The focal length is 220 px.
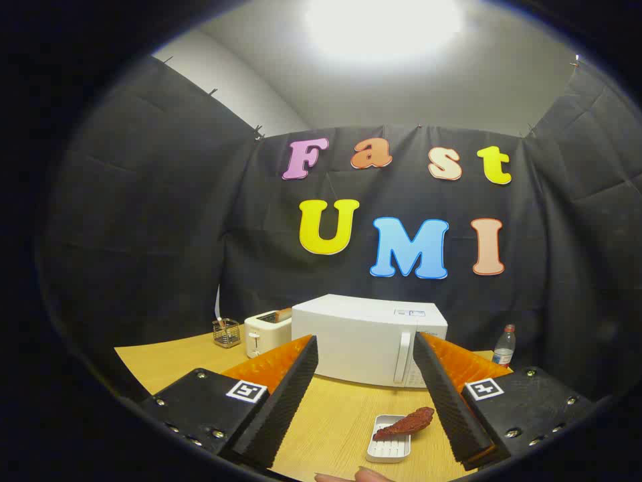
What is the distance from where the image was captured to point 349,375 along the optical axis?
46.9cm

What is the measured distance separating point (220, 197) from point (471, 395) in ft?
4.385

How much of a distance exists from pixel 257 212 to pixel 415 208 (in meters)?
0.840

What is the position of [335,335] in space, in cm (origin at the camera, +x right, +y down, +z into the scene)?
(2.6, 26.5, 49.3)

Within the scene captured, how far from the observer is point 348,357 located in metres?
0.473

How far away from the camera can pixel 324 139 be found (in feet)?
4.101

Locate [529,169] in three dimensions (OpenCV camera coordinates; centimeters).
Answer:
(108.7, -48.5, 71.4)

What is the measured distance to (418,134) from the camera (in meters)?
1.057

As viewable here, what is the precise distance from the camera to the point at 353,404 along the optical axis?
0.374 m

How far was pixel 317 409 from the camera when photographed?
35.7cm

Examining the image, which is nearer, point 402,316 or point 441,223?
point 402,316

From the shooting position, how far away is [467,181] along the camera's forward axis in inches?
34.67

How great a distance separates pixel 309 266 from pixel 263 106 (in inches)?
79.39

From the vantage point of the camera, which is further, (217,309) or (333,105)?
(333,105)

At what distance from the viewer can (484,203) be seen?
2.694ft

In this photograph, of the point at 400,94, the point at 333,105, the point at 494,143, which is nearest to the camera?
the point at 494,143

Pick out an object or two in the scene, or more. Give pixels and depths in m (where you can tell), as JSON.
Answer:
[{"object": "small white tray", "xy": [388, 448]}, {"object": "wooden table", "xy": [334, 422]}, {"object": "bottle", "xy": [503, 346], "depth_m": 0.353}, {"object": "toaster", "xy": [265, 331], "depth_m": 0.570}]

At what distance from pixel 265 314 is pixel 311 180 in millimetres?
836
